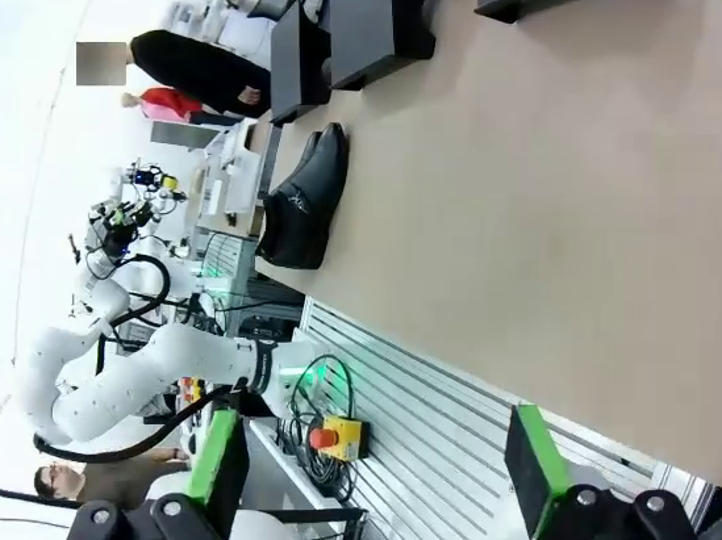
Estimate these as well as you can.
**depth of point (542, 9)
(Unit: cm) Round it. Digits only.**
44

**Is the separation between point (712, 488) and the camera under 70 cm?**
Yes.

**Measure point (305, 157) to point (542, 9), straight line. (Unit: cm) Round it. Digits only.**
56

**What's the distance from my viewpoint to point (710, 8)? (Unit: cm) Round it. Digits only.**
26

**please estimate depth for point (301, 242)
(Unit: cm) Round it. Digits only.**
82

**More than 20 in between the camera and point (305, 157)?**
Yes.

